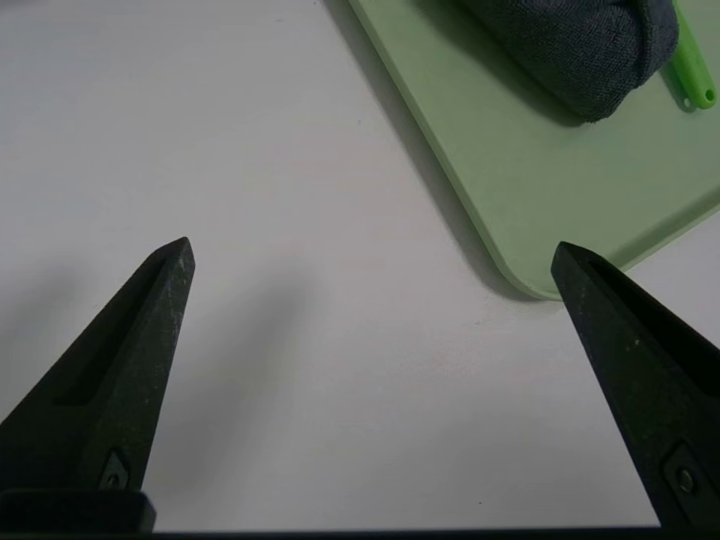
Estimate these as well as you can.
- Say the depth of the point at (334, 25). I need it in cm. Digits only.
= 23.1
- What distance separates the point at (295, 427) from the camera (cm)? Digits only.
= 19.4
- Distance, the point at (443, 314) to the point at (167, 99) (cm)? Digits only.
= 15.3
